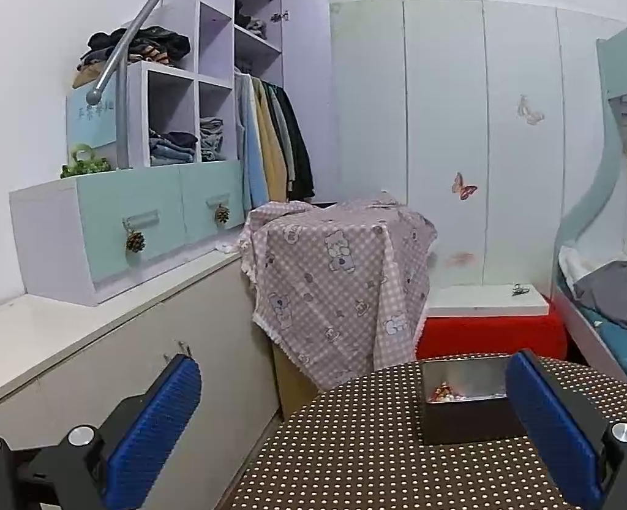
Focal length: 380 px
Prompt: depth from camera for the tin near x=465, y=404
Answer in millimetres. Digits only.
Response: 370

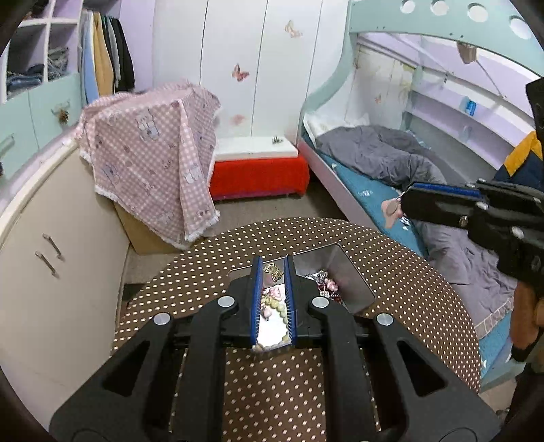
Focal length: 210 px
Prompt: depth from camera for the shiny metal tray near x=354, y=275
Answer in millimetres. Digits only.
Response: 228

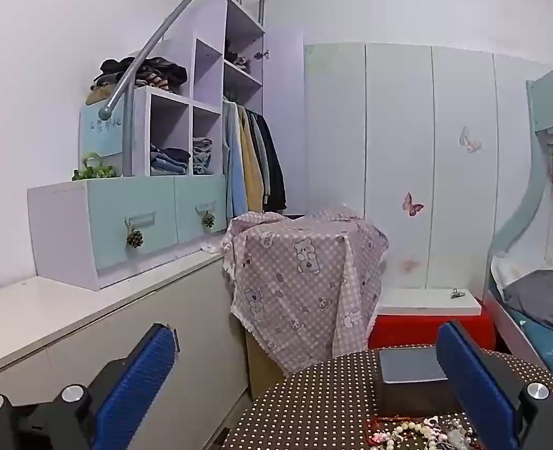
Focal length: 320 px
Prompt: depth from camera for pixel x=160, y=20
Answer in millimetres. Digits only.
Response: 1345

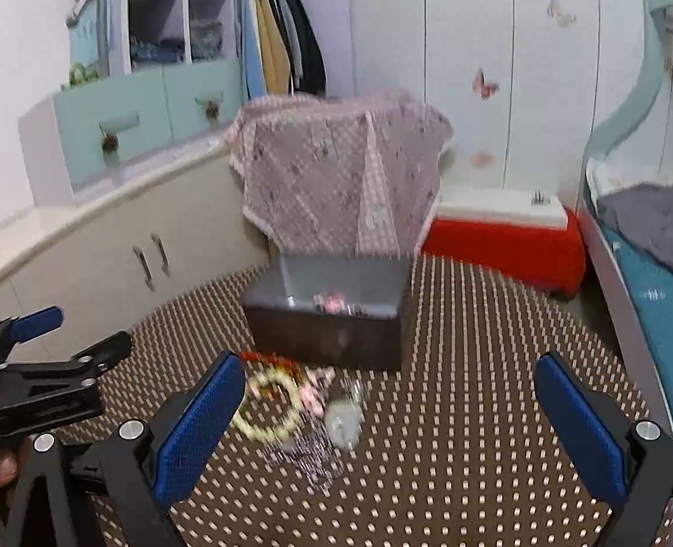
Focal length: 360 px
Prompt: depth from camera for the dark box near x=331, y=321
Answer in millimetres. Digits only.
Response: 296

